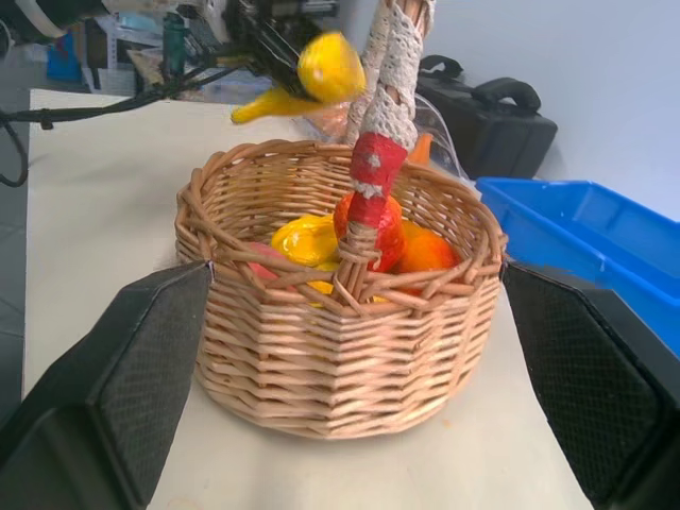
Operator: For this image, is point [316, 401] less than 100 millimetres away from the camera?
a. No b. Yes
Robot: a
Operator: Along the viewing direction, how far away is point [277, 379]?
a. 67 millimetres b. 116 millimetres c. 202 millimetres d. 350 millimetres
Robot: c
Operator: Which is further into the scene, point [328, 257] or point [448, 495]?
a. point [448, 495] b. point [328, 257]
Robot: b
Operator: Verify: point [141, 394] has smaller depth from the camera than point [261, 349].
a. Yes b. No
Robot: a
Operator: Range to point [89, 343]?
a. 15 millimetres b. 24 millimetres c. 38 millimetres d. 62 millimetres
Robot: d
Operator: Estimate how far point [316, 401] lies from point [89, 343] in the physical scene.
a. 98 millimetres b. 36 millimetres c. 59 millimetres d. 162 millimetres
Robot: d
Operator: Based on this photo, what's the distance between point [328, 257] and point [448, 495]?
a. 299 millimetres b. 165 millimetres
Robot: b
